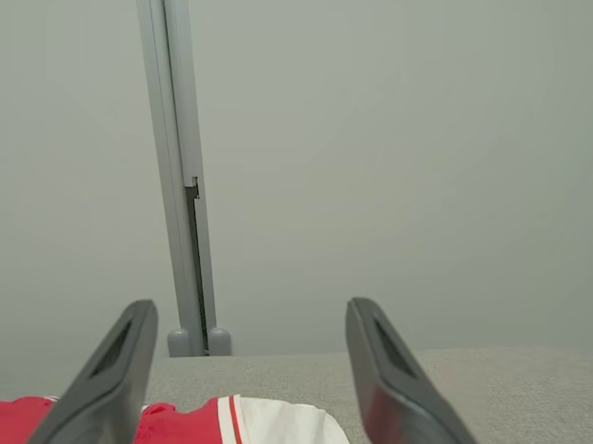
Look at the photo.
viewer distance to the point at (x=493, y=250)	76.0 cm
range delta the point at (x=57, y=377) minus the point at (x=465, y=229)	-33.5 cm
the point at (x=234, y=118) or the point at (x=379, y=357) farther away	the point at (x=234, y=118)
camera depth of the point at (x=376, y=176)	72.7 cm
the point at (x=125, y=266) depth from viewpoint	73.9 cm
